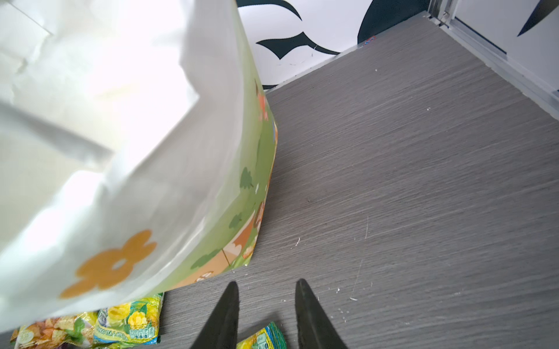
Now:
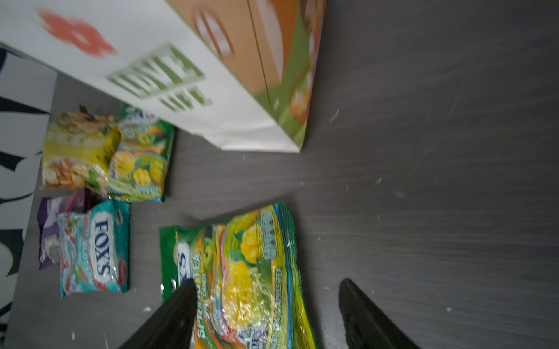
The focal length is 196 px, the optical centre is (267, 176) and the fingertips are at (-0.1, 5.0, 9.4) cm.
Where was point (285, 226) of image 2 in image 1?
[278, 346]
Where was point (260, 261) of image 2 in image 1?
out of view
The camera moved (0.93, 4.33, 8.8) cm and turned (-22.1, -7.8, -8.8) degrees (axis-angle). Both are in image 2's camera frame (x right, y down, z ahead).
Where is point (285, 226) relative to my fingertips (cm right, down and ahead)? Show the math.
In image 1: (278, 346)
Lens distortion: small, but non-square pixels can throw off triangulation
Estimated depth ≈ 18.7 cm
Right of the camera ≈ 1.7 cm
Down from the camera ≈ 4.5 cm
Offset = (right, down, depth) − fingertips = (1.7, 4.5, 18.7) − (-0.1, 5.0, 9.4) = (1.8, -0.5, 9.3) cm
Would the fingertips close on that exact spot? no
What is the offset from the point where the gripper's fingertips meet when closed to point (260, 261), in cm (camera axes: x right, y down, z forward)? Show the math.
In image 1: out of view, so can't triangulate
Estimated depth ≈ 17.6 cm
Right of the camera ≈ -0.6 cm
Down from the camera ≈ 7.1 cm
Offset = (right, down, depth) − fingertips = (-0.6, 7.1, 17.6) − (-0.1, 5.0, 9.4) = (-0.5, 2.1, 8.2) cm
Would the fingertips close on that exact spot? no
